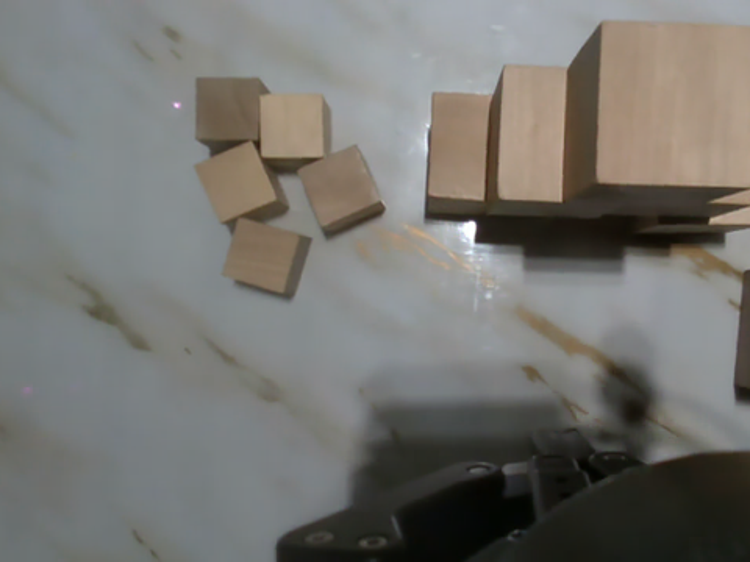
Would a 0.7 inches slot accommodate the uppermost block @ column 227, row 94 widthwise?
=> no
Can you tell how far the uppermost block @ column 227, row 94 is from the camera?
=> approx. 12.9 inches
